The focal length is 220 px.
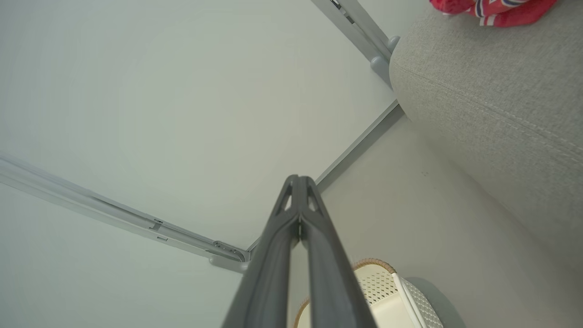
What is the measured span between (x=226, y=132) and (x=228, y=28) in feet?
0.96

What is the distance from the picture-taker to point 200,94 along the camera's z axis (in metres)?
0.64

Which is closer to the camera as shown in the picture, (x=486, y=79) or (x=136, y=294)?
(x=486, y=79)

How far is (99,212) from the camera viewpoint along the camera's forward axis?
2.397ft

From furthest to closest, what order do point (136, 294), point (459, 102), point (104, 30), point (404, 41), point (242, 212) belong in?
point (242, 212) > point (136, 294) > point (104, 30) > point (404, 41) > point (459, 102)

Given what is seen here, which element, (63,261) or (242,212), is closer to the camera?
(63,261)

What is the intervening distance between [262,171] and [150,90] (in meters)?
0.42

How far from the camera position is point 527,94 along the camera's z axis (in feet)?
0.57

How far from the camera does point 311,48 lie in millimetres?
608

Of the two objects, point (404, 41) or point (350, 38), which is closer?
point (404, 41)

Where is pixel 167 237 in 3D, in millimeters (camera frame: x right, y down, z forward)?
(-458, 271, 815)

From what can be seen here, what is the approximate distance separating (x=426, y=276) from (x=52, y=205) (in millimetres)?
1047

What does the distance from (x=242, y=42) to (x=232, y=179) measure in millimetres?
446

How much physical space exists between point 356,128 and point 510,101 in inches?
22.26

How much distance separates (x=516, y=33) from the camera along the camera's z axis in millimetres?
190

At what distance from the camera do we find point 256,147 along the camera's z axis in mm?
751

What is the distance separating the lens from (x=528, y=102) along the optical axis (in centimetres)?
17.2

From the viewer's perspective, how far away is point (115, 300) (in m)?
0.59

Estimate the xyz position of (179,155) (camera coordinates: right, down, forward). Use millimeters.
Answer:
(-374, -26, 740)

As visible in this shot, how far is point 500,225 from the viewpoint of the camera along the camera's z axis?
400mm

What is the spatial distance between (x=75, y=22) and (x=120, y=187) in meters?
0.51

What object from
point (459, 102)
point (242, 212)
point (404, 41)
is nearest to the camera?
point (459, 102)

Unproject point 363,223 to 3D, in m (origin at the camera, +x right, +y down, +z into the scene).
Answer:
(0.212, 0.179, 0.662)
